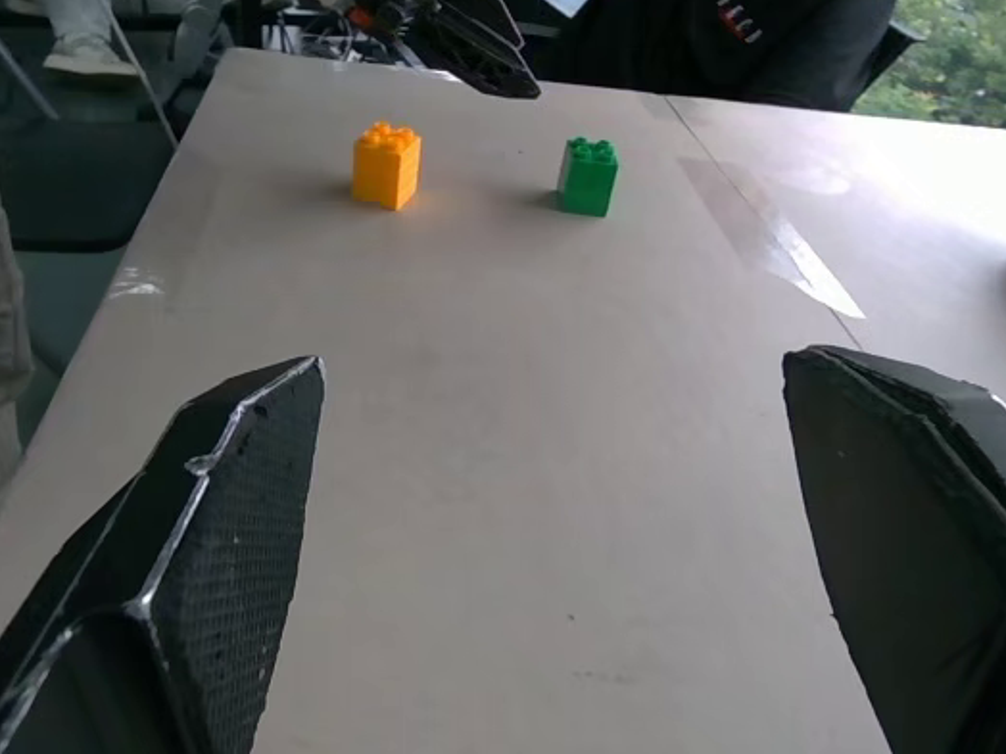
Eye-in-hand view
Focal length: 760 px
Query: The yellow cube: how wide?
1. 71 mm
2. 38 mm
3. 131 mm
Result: 2.
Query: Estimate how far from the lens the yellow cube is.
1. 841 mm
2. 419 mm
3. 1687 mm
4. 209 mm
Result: 2.
